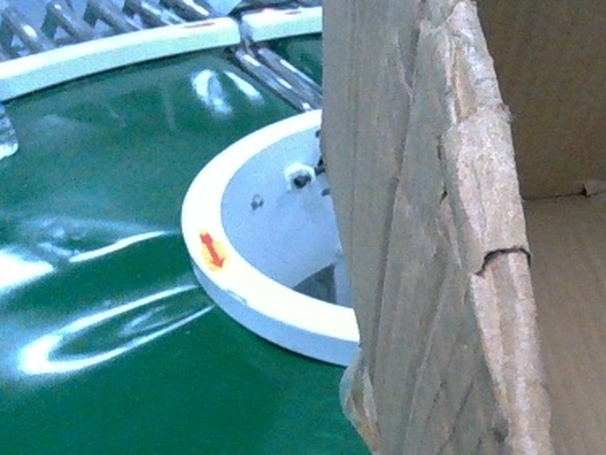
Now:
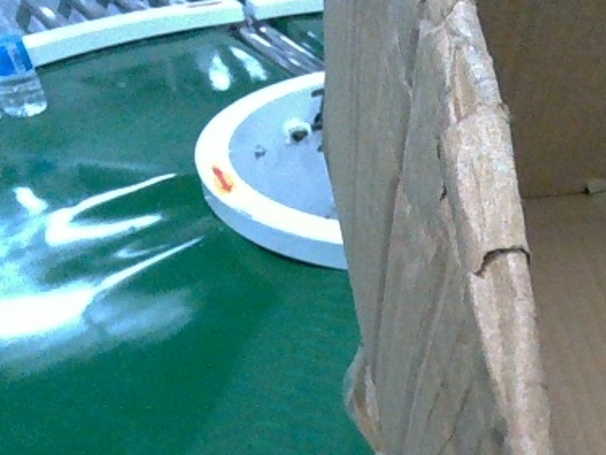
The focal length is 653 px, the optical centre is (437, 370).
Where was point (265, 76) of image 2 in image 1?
[263, 108]
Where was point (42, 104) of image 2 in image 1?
[13, 144]
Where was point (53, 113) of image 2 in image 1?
[25, 156]
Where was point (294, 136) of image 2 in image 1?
[295, 182]
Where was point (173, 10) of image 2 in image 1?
[163, 32]
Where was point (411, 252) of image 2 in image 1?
moved
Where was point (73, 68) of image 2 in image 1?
[49, 100]
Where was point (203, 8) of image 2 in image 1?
[196, 30]
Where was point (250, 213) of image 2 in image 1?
[245, 297]
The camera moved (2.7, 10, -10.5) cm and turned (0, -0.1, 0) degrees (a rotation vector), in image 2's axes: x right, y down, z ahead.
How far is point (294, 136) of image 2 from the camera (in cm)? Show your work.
In image 1: (295, 182)
Lens distortion: small
With the camera's turn undone = (295, 182) rotated by (0, 0.1, 0) degrees = (296, 182)
Shift in y = 182 - 136 = 46 px
Pixels from centre = 182 - 370 = -188 px
Depth = (focal length * move down - pixels from centre * move ahead) / shift = (653 * 10 - (-188) * (-10.5)) / 46 = (6530 - 1974) / 46 = 4556 / 46 = 99.0 cm
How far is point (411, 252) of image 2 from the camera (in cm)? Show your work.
In image 1: it moved, so can't triangulate
Depth by eye: about 11.7 cm
